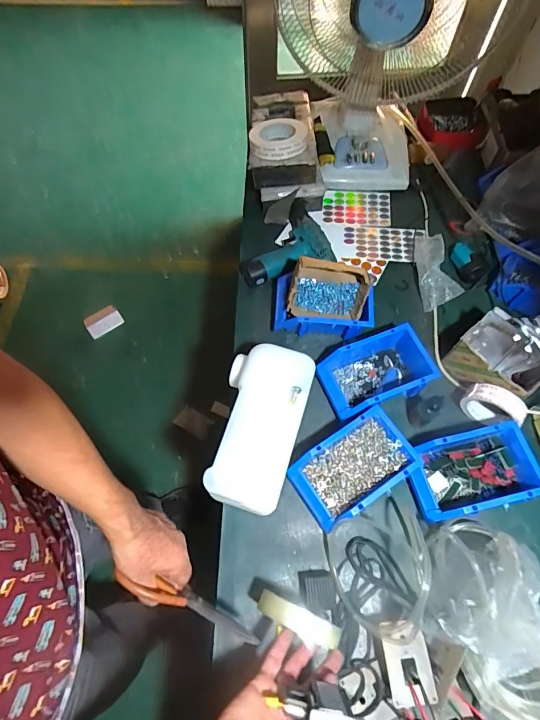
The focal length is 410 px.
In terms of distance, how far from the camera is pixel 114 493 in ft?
1.504

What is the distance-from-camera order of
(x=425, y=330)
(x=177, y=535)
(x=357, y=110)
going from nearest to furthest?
(x=177, y=535) < (x=425, y=330) < (x=357, y=110)

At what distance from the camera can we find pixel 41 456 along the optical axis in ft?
1.304

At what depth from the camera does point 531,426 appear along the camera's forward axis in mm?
733

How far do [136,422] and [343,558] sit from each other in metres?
1.038

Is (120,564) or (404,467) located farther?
(404,467)

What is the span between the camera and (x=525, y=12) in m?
1.209

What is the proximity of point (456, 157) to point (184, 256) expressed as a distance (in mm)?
1198

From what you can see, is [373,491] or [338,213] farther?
[338,213]

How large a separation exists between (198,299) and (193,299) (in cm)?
2.5

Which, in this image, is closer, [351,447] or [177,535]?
[177,535]

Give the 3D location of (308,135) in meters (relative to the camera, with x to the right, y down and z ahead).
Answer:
(0.084, -0.492, 0.875)

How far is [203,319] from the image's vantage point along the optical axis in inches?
60.49

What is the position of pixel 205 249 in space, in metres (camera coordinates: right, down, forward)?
(-0.291, -0.502, 1.818)

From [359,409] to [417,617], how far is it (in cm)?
29.2

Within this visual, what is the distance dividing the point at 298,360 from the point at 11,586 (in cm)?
46.4

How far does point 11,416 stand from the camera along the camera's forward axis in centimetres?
37.0

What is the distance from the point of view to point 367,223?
3.152 feet

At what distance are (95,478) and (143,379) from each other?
113.9cm

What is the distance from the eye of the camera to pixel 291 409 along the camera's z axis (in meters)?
0.646

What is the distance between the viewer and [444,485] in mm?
674

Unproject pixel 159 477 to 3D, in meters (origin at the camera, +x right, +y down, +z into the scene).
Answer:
(-0.375, 0.395, 1.390)

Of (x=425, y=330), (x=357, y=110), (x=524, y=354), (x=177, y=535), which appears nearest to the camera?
(x=177, y=535)
